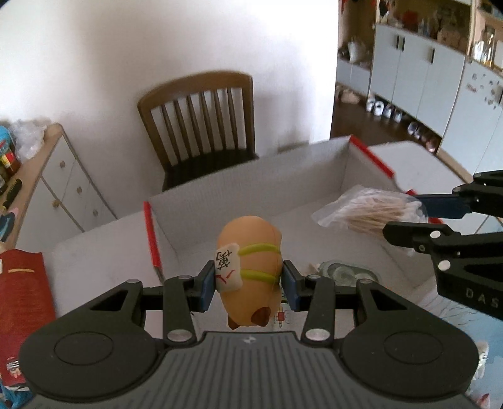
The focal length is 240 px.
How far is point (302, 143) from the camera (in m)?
1.264
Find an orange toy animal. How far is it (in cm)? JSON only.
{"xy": [248, 261], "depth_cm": 13.5}
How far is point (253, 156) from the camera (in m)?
0.993
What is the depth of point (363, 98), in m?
2.159
